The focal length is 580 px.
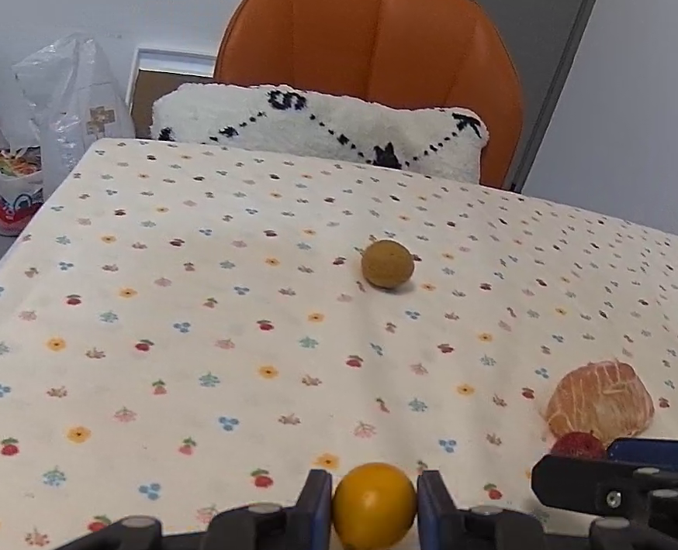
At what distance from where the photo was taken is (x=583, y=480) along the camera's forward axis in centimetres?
16.8

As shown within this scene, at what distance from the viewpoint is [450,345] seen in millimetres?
276

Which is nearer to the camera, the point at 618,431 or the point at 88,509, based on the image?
the point at 88,509

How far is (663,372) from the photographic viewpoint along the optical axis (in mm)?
303

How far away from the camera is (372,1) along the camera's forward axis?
833mm

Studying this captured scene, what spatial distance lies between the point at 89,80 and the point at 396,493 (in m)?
1.568

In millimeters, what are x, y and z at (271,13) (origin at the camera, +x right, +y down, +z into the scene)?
(-97, -365, 741)

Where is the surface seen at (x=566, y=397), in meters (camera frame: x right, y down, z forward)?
(0.100, 0.053, 0.236)

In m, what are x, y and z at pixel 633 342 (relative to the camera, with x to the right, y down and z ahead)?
(0.185, 0.039, 0.328)

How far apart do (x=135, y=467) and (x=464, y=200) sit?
34.4cm

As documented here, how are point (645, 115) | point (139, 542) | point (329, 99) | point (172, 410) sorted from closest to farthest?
1. point (139, 542)
2. point (172, 410)
3. point (329, 99)
4. point (645, 115)

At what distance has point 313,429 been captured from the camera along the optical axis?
0.209 m

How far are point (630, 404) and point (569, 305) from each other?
0.351ft

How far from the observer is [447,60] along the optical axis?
2.830 ft

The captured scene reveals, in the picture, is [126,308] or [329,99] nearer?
[126,308]

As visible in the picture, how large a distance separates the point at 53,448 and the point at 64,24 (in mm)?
1750

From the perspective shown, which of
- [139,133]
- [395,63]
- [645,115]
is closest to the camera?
[395,63]

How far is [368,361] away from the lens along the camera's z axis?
0.823 ft

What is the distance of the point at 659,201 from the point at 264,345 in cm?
144.0

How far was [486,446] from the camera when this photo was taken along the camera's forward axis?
22.2 centimetres

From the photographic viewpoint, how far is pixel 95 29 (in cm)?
154.2

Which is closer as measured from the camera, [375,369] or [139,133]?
[375,369]

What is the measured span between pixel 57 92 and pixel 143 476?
1511 millimetres
